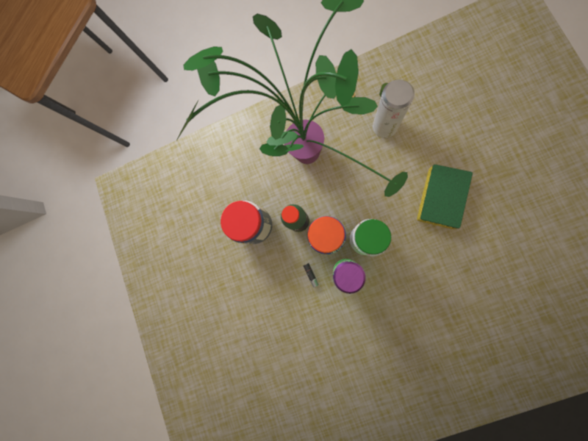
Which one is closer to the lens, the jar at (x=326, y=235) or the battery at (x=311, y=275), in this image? the jar
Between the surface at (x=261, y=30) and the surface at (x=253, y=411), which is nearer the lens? The closer one is the surface at (x=261, y=30).
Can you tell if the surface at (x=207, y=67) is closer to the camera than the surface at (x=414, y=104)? Yes.
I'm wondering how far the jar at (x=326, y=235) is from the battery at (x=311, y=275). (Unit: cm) 12.5 centimeters or so.
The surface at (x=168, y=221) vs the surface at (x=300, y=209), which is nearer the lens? The surface at (x=300, y=209) is closer.
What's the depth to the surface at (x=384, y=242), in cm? The camera is 46.2 centimeters from the surface at (x=384, y=242).
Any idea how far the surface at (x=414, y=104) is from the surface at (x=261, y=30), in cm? About 35.5 centimeters, straight-line.
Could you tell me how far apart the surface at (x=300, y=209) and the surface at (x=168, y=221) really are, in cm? Roughly 33.6 centimeters.
